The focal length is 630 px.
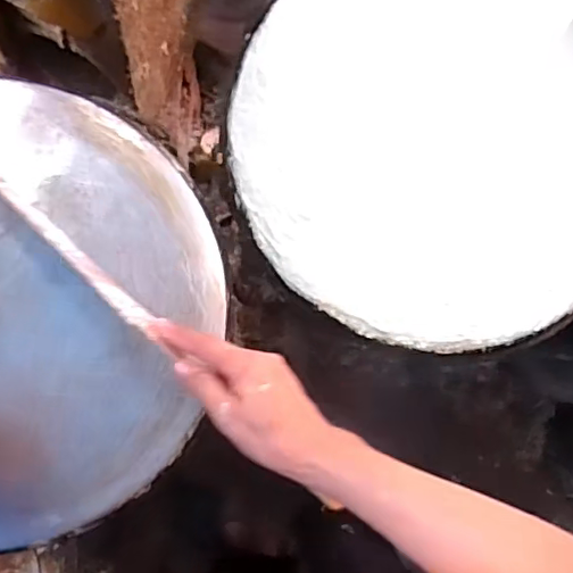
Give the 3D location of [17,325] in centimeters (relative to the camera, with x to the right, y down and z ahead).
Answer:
(-21.9, 3.2, 51.8)

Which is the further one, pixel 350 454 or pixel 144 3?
pixel 144 3

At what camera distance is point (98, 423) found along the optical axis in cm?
51.9

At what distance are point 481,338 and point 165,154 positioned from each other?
324 mm

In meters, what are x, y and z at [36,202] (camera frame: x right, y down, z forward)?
(-0.207, -0.069, 0.533)

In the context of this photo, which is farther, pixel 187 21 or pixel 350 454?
pixel 187 21

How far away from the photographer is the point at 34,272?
20.64 inches

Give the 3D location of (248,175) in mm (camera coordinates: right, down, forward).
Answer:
(-33, -97, 566)

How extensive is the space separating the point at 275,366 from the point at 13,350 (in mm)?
218

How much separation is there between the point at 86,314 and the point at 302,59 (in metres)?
0.298

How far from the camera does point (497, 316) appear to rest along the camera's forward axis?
0.562m

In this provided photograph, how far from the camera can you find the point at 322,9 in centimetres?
60.0

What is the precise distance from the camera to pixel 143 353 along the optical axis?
0.525 meters

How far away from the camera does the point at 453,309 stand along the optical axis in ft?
1.835

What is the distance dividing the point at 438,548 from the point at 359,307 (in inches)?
8.73

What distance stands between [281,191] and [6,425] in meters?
0.300

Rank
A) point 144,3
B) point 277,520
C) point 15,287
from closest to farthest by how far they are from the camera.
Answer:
1. point 15,287
2. point 144,3
3. point 277,520

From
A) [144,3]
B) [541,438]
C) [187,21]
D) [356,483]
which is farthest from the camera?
[541,438]

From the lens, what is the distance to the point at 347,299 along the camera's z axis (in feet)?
1.823

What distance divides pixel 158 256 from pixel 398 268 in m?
0.208

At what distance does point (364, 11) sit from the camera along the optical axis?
1.978 feet

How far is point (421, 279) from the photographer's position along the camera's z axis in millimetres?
560

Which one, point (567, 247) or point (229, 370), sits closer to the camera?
point (229, 370)
